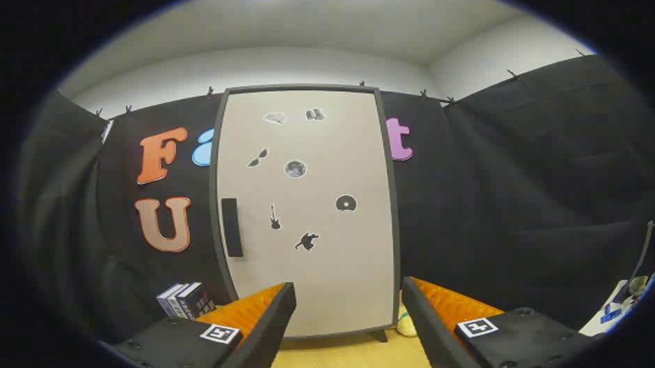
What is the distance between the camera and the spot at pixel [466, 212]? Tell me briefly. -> About 45.2 inches from the camera.
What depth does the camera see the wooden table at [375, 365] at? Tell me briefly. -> 16.0 inches, roughly.
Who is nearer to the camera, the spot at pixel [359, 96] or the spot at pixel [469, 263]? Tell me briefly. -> The spot at pixel [359, 96] is nearer.
